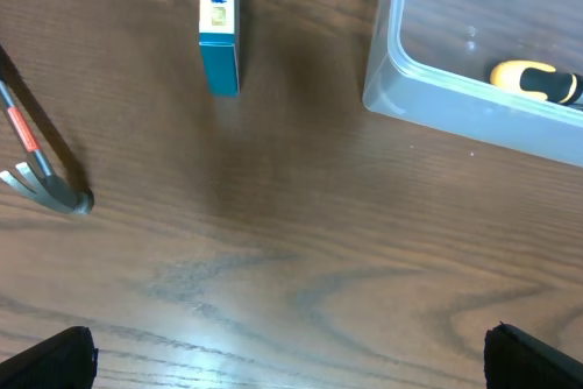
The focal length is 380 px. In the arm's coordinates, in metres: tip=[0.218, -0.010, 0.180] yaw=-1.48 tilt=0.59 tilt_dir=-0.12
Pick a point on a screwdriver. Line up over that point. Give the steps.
Screwdriver: pixel (531, 79)
Spot straight below the gripper: (262, 283)
Error right in the image ≈ 0.202 m
Error up in the image ≈ 0.157 m
Image right, in the arm's axes = (cos(yaw), sin(yaw)) = (cos(-1.48), sin(-1.48)) = (0.091, -0.996)
Image up, in the arm's axes = (-sin(yaw), cos(yaw)) = (0.996, 0.091)
Move = error right × image right + error up × image up = 0.202 × (0.091, -0.996) + 0.157 × (0.996, 0.091) = (0.175, -0.187) m
Goal = tip + move = (0.218, -0.010) + (0.175, -0.187) = (0.393, -0.197) m
Length of the move = √(0.175² + (-0.187)²) = 0.256 m
Lined up before the move (within 0.02 m)? 0.256 ≥ 0.02, so no
